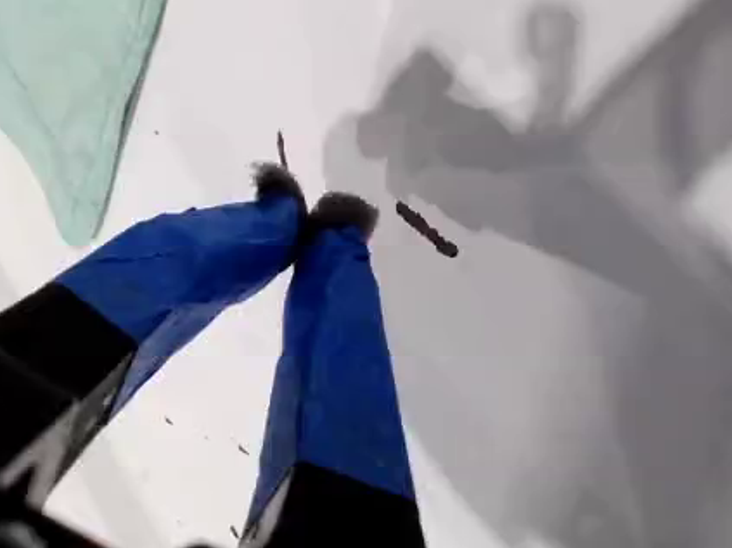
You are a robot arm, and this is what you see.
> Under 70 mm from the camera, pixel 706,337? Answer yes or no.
no
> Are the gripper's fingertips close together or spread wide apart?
Close together
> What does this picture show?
Two blue-wrapped gripper fingers with dark, fuzzy tips reach over a white surface with dark bits scattered on it, with a pale green item at the upper left and a large shadow on the right.
